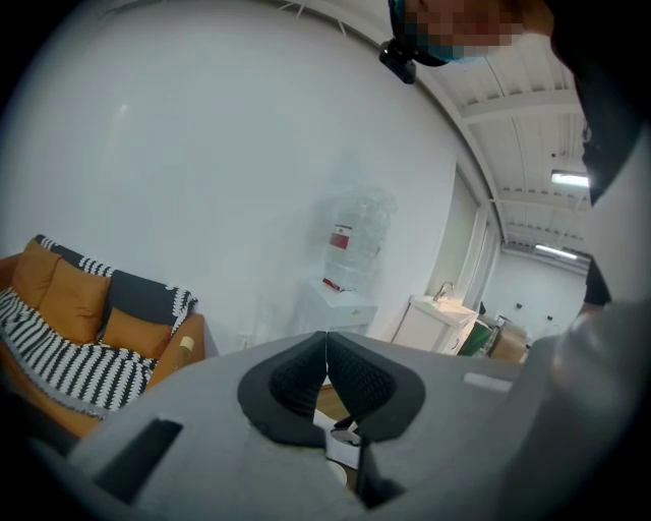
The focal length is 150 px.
Question: What distance separates point 427,225 from the camera? Write numbers in words.
Answer: one thousand two hundred twenty-one millimetres

Question: Which is closer: point 342,286, point 432,239?
Answer: point 342,286

Question: From where this photo was taken, how far away is point 329,150? Write numbers in words.
Answer: seven hundred forty-one millimetres

Question: Please report the distance between the lens and point 444,163. Write numbers in words.
Answer: one thousand one hundred eighty-seven millimetres

Question: Tell me how far into the scene point 267,287 sits, measured from the camera. Write numbers in words.
Answer: seven hundred eighty-two millimetres

Question: How far into the scene is point 296,257, counting from the camera? Write numbers in words.
Answer: eight hundred nine millimetres

Question: Checking: how far is point 444,163 from point 267,287? Write numbers in words.
Answer: one thousand nine hundred sixteen millimetres

